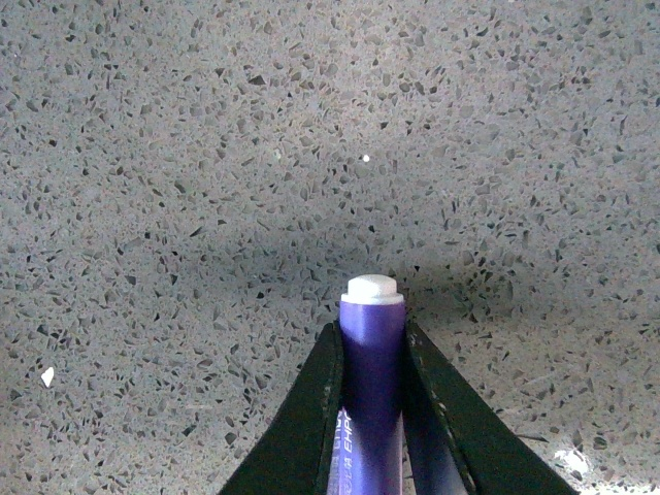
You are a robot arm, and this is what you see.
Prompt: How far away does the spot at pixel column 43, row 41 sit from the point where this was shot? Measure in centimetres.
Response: Roughly 11.1 centimetres

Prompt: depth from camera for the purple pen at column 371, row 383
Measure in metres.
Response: Roughly 0.088 metres

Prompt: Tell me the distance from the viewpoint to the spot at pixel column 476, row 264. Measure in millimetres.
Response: Roughly 106 millimetres

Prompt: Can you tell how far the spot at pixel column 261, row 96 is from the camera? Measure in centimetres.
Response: Roughly 10.8 centimetres

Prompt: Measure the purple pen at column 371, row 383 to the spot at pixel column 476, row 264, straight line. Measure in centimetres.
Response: Roughly 4.2 centimetres

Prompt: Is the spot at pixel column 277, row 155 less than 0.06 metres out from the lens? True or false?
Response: False

